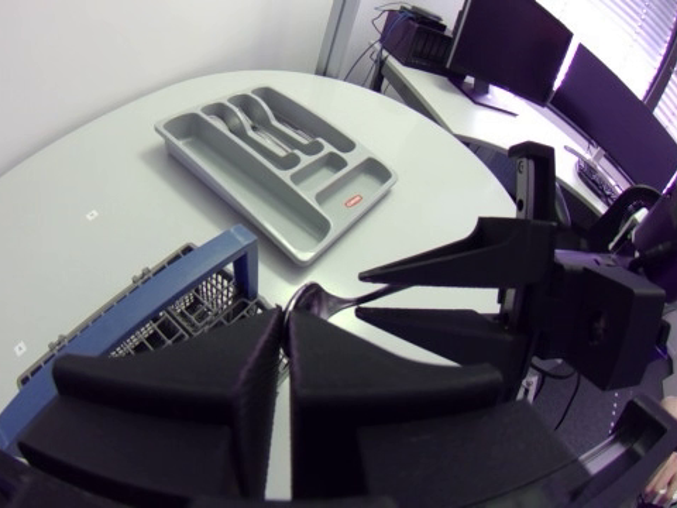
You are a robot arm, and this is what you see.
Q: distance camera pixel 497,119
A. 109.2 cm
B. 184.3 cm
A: A
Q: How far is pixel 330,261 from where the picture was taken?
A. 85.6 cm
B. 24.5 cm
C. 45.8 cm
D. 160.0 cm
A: C
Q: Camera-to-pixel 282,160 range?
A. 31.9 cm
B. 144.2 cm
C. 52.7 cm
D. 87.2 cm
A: C
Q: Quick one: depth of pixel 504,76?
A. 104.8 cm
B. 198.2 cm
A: A
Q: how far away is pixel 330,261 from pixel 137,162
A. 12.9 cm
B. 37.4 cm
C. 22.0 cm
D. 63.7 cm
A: B
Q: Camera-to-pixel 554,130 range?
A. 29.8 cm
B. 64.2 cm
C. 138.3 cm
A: C
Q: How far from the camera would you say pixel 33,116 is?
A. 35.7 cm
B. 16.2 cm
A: A
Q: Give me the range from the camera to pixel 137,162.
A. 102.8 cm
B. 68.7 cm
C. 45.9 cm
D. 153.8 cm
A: C
